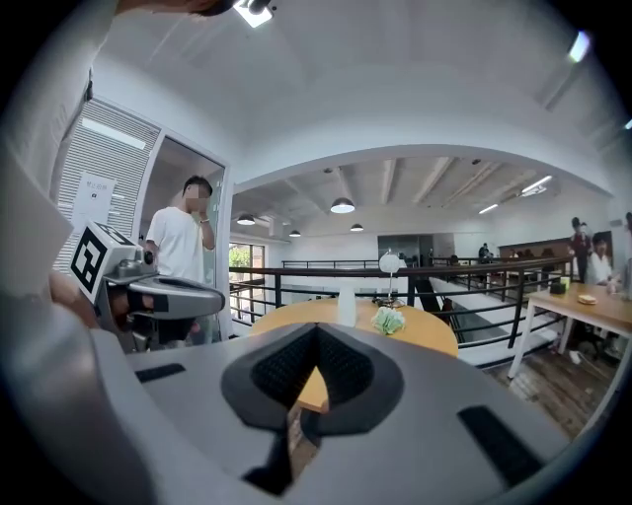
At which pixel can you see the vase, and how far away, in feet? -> x=346, y=308, 2.2 feet
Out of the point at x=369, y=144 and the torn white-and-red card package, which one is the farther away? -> Torn white-and-red card package not found
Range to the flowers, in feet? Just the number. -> 1.9
